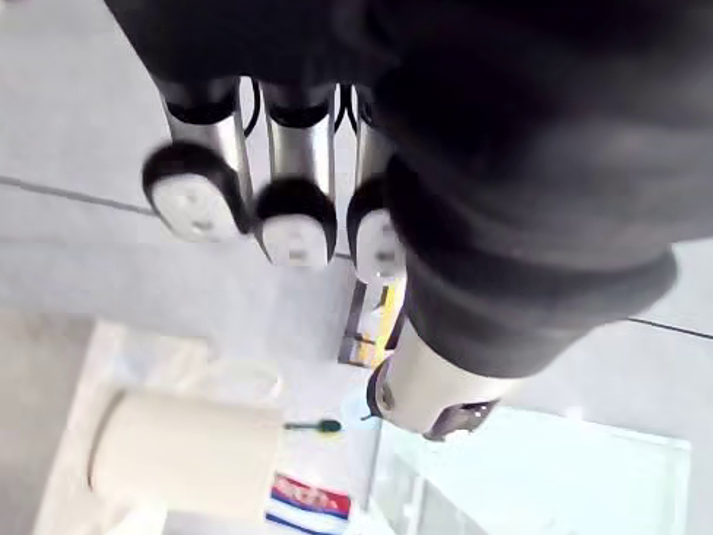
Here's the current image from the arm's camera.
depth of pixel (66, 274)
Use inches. Somewhere near 25.7 in.
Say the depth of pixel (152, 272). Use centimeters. 68.4 cm, roughly.
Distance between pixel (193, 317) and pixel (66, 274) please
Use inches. ~7.5 in
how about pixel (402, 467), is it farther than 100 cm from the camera No.
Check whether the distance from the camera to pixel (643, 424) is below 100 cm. Yes.
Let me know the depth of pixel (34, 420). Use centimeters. I'd say 22.3 cm.
